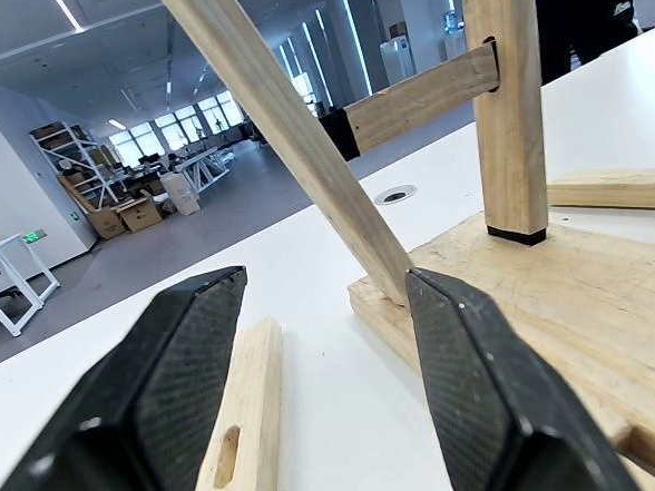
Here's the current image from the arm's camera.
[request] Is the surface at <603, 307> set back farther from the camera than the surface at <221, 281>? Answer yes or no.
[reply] Yes.
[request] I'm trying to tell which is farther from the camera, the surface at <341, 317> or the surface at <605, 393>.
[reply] The surface at <341, 317>.
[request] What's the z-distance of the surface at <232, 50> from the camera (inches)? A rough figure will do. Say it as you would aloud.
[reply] Six inches.
